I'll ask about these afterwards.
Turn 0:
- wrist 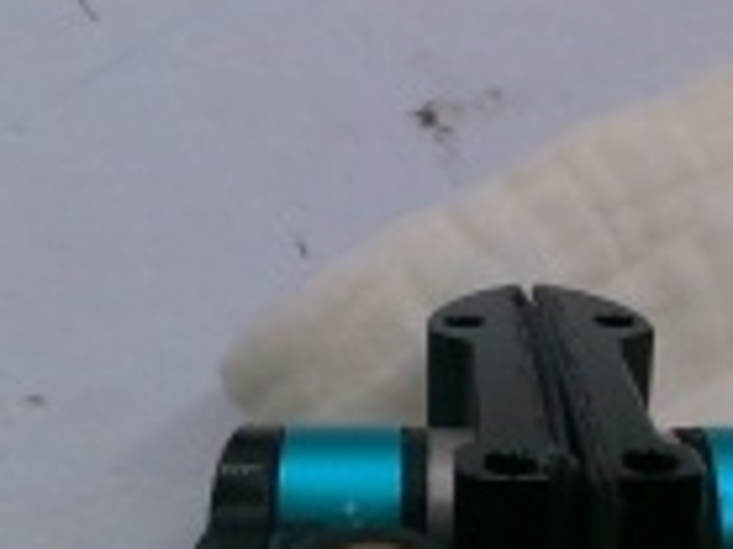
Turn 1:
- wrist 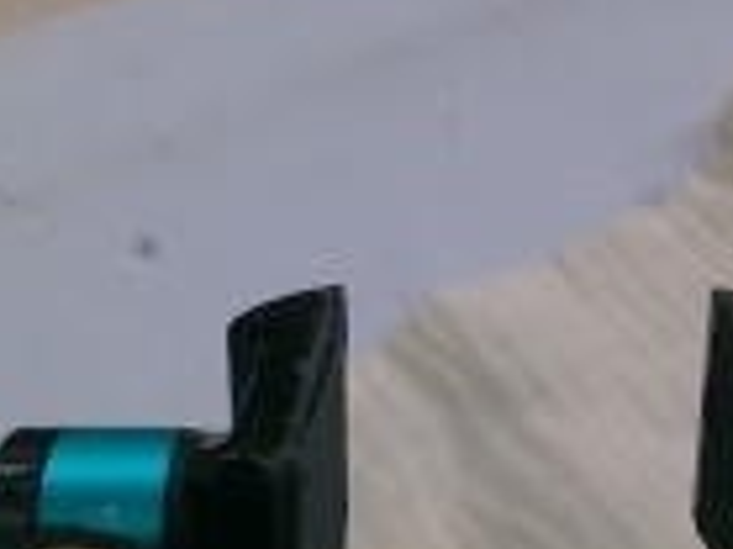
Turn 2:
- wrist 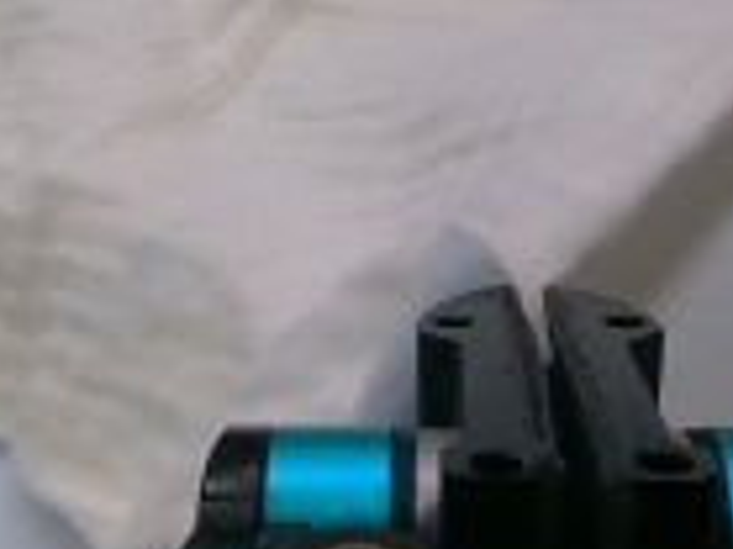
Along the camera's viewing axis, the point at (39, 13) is 28 cm out.
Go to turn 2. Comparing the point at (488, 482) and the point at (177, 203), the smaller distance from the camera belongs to the point at (488, 482).
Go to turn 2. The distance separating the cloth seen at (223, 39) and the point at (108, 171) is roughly 5 cm.
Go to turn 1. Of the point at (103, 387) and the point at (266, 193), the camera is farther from the point at (266, 193).
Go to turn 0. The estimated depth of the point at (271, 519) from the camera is 8 cm.
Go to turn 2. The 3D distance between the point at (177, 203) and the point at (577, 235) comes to 8 cm.
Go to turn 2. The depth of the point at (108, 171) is 23 cm.
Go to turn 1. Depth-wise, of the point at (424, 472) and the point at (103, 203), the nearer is the point at (424, 472).
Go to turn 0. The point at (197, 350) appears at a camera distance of 14 cm.
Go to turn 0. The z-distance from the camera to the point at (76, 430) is 14 cm.
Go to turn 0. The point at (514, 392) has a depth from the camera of 9 cm.
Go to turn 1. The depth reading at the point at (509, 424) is 22 cm.
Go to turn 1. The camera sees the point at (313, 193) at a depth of 27 cm.
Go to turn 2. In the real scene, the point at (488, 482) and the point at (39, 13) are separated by 23 cm, point to point.
